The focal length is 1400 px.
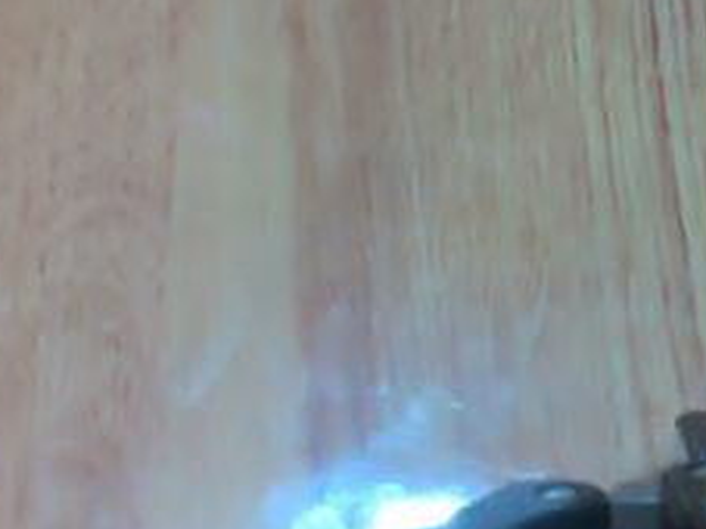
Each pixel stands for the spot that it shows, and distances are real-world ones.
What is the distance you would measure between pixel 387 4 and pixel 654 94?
0.194ft

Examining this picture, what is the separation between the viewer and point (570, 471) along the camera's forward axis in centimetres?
26.9

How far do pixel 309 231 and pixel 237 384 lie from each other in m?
0.033

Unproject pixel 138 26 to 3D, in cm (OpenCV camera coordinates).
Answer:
(-4.5, -5.0, 30.3)

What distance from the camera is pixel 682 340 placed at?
26.7cm

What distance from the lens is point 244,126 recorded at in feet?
0.967

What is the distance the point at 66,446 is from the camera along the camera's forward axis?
0.291m

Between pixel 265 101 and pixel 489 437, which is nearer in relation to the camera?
pixel 489 437

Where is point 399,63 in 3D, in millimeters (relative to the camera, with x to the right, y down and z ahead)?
(9, -41, 289)

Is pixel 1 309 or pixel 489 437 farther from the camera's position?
pixel 1 309

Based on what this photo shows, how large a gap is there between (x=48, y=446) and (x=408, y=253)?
0.260 ft

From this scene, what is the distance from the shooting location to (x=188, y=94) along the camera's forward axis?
29.8 cm

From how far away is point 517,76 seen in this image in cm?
28.3

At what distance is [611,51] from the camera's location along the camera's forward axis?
280mm

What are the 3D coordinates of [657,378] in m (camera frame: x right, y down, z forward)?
(0.058, 0.022, 0.267)

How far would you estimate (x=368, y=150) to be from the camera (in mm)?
288

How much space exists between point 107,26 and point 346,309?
0.263 feet

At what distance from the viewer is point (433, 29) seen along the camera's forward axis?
11.37 inches

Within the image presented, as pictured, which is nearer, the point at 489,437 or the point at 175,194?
the point at 489,437

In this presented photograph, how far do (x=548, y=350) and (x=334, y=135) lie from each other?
6.2 cm

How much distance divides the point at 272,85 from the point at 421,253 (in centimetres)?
4.8
